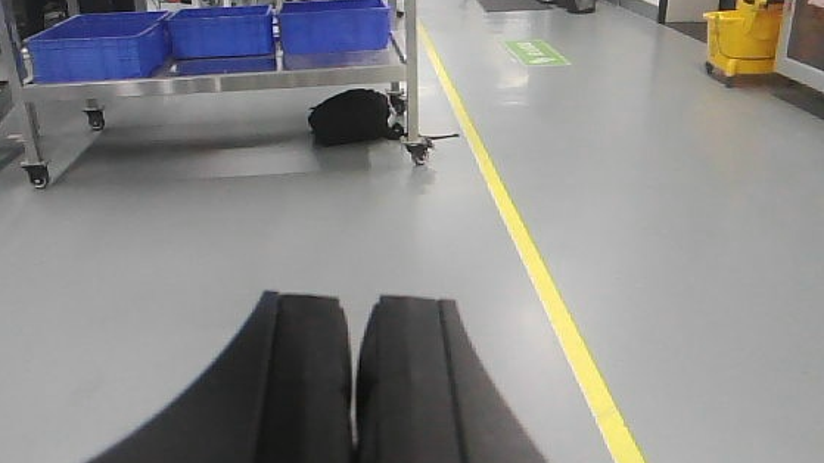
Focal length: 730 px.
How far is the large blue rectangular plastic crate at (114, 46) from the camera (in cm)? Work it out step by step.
True size: about 50.1 cm
Opposite edges: (30, 51), (168, 43)
Size in the image = sqrt((168 - 30)^2 + (51 - 43)^2) = 138 px
Depth = focal length * true size / size in the image = 730 * 50.1 / 138 = 265.0 cm
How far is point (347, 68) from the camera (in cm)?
257.4
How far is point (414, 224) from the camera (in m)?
2.24
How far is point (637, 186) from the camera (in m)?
2.46
